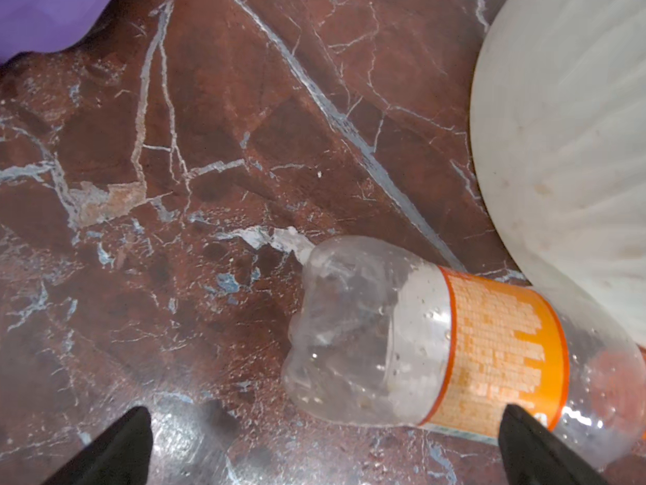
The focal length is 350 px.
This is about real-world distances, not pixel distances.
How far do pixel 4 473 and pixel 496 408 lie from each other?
19.3 centimetres

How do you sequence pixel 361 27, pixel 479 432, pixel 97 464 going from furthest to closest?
pixel 361 27
pixel 479 432
pixel 97 464

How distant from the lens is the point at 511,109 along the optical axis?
145 millimetres

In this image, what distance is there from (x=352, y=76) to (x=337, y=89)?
0.011m

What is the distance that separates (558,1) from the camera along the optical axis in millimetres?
118

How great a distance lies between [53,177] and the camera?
0.158m

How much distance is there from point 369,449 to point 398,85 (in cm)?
16.8

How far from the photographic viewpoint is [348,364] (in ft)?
0.356

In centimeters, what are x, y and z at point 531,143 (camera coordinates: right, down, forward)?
(8.1, -3.6, 13.4)

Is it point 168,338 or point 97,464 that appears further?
point 168,338

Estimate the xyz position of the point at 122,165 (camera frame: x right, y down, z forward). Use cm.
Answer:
(-9.4, -3.4, 16.2)

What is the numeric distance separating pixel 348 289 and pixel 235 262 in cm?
7.0

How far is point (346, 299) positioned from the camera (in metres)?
0.113

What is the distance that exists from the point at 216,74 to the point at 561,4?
0.146 m

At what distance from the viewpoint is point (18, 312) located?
0.152 metres

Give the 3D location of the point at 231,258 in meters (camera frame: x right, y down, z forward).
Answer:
(-0.043, 0.007, 0.164)

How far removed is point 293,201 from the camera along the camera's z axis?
0.556ft

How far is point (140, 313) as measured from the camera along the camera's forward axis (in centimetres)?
15.8

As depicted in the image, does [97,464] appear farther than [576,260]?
No

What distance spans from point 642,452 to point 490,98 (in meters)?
0.181

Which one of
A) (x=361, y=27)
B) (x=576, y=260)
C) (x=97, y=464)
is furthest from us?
(x=361, y=27)

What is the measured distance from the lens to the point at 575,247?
0.133m
